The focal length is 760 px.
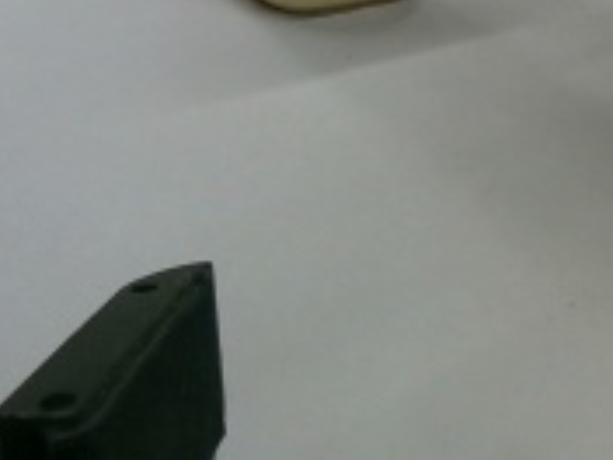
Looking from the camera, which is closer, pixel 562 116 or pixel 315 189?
pixel 315 189

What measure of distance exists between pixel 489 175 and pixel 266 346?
98 millimetres

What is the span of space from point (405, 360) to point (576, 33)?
20.7 centimetres

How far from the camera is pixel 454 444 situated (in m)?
0.157

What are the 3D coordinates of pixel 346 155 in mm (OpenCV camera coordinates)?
(13, -22, 229)

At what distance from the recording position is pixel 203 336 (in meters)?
0.091

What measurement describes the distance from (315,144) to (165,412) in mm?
159

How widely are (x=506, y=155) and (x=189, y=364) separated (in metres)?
0.177

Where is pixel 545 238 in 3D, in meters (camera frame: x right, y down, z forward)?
(0.069, 0.002, 0.212)

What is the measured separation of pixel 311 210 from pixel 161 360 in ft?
0.428

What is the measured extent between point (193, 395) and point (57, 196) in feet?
0.413

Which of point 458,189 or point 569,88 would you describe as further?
point 569,88

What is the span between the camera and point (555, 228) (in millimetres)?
216

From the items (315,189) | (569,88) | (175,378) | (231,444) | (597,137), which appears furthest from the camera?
(569,88)

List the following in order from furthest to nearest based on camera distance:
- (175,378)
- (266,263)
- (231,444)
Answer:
(266,263) > (231,444) > (175,378)

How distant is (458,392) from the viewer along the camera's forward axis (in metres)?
0.167

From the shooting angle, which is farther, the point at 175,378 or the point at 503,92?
the point at 503,92

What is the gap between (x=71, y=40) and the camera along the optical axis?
256 mm

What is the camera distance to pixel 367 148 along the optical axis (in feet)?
0.766

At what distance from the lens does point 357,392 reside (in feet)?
0.540

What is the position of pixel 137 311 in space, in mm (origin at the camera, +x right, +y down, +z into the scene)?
(-18, 9, 84)

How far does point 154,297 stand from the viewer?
8.7 centimetres

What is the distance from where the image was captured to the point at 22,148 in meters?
0.212
